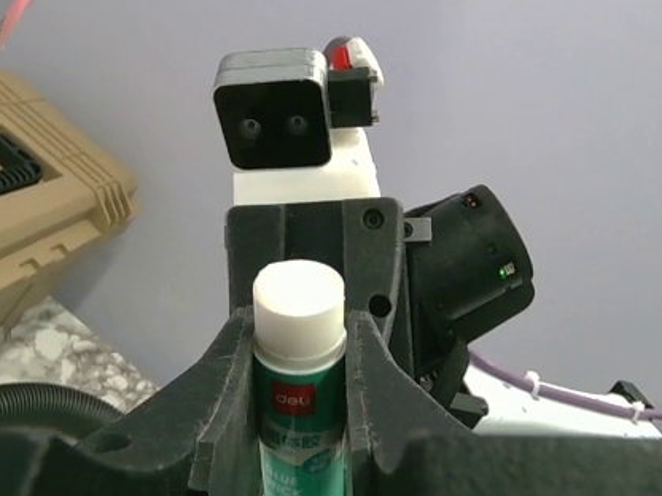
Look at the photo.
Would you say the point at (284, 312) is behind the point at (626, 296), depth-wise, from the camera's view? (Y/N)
N
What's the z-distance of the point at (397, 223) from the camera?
21.8 centimeters
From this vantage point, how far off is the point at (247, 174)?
24.8 centimeters
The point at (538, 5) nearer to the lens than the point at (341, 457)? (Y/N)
N
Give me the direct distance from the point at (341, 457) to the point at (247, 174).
13.9 centimeters
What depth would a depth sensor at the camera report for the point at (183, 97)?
76.5 centimeters
